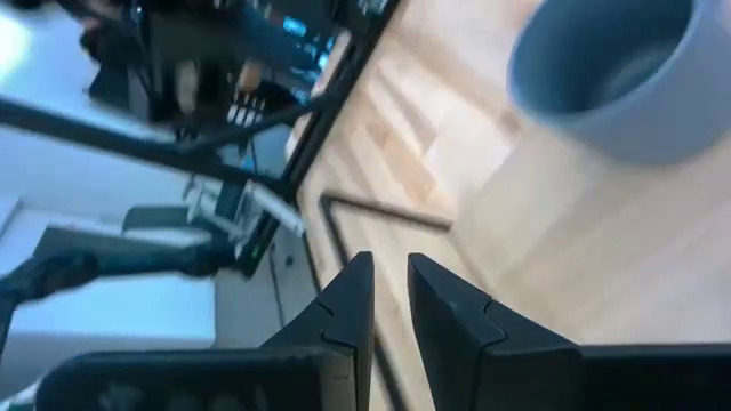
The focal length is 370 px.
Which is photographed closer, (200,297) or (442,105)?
(442,105)

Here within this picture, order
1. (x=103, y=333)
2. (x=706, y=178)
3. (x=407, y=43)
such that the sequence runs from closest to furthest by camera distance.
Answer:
1. (x=706, y=178)
2. (x=407, y=43)
3. (x=103, y=333)

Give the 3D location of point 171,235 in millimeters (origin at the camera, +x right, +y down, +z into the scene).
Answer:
(-1282, 209, 2486)

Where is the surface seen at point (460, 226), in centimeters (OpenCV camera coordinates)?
(8.8, 2.0, 33.6)

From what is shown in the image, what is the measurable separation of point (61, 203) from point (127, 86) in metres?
4.776

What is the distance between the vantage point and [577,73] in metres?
0.231

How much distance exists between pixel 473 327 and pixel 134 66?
0.716ft

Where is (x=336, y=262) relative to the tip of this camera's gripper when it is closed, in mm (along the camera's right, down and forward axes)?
(-54, 73, 488)

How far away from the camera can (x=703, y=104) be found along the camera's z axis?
0.171 m

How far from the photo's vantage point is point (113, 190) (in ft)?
12.869

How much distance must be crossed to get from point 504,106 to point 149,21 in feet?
1.064

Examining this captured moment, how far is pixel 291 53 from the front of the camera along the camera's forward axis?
0.181 m

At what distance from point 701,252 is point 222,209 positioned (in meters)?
2.602

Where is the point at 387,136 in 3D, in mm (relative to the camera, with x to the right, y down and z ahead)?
(36, -102, 557)

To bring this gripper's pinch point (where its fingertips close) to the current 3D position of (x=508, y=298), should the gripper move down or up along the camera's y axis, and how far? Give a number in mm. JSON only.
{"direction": "down", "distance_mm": 52}

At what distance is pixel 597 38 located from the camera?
220 millimetres

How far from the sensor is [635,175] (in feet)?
0.747

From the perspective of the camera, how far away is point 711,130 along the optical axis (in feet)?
0.626

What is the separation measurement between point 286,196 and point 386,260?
0.371 metres

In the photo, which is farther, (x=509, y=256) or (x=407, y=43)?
(x=407, y=43)

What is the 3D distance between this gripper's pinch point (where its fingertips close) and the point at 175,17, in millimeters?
157

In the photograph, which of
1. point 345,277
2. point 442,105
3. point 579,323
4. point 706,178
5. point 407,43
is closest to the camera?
point 345,277

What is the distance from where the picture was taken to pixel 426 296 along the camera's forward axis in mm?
89

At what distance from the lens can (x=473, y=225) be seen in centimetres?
32.5

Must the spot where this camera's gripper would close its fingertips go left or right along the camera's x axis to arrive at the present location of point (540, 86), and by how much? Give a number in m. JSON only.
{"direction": "right", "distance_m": 0.093}

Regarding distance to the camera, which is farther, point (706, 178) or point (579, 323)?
point (579, 323)

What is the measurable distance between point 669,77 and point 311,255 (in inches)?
23.31
